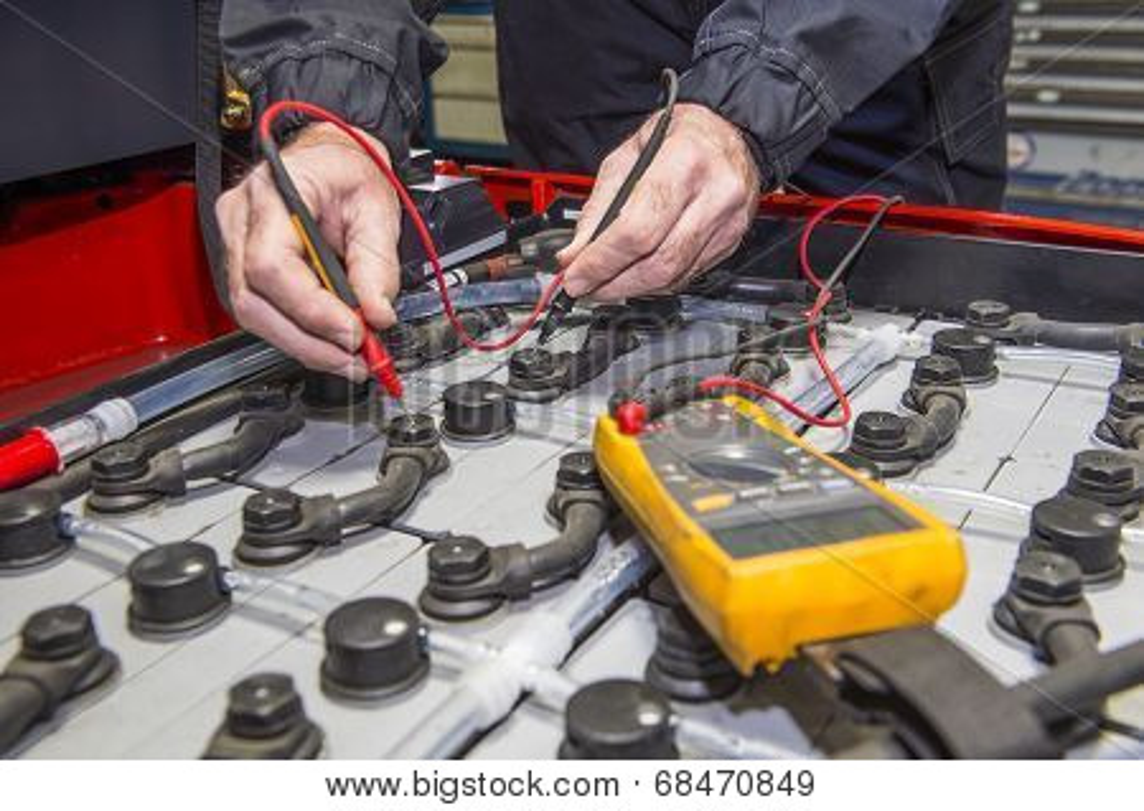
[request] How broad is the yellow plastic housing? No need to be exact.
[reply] approximately 3 inches
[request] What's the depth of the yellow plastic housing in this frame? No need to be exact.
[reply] approximately 23 inches
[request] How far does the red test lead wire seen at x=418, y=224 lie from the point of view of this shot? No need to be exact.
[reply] approximately 33 inches
